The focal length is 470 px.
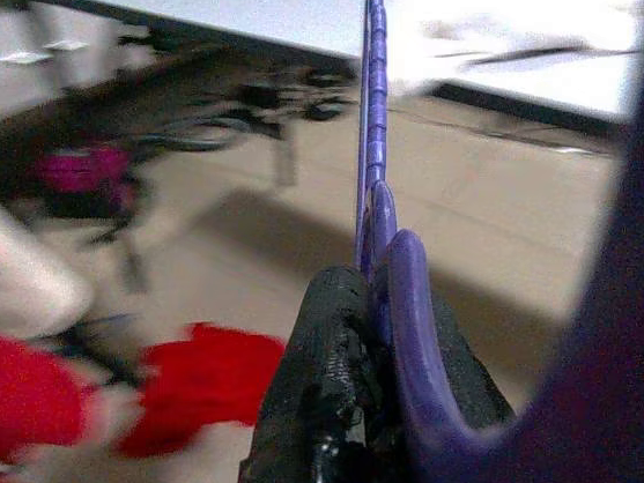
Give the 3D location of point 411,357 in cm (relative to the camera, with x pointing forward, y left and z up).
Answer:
(6.2, -1.2, -1.6)

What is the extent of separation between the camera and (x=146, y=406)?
34.63 inches

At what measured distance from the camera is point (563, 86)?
0.281 metres

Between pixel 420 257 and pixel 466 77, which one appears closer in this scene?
pixel 420 257

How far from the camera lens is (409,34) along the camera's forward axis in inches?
12.88

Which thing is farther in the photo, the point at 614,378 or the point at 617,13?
the point at 617,13

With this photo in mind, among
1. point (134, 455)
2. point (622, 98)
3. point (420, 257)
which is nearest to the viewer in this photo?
point (420, 257)

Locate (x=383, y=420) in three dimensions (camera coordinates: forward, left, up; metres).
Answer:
(0.061, -0.008, -0.024)

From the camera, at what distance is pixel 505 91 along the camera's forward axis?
0.283 metres

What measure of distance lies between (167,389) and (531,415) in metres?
0.927

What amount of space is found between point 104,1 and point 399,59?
34.6cm

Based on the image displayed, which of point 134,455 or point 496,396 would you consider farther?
point 134,455

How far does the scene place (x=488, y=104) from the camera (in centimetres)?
29.7

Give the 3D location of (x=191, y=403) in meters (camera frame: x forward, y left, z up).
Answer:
(0.866, 0.241, -0.302)

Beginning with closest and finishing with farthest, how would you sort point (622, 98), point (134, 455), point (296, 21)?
point (622, 98) → point (296, 21) → point (134, 455)

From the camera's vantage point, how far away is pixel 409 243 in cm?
7.7

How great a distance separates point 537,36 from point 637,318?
1.141 feet

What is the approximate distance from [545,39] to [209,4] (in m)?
0.316

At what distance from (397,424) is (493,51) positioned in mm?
332

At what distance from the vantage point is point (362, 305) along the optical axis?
0.075 meters

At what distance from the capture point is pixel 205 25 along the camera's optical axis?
16.19 inches

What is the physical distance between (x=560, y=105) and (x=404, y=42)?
0.115m

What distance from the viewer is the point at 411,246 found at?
76 millimetres
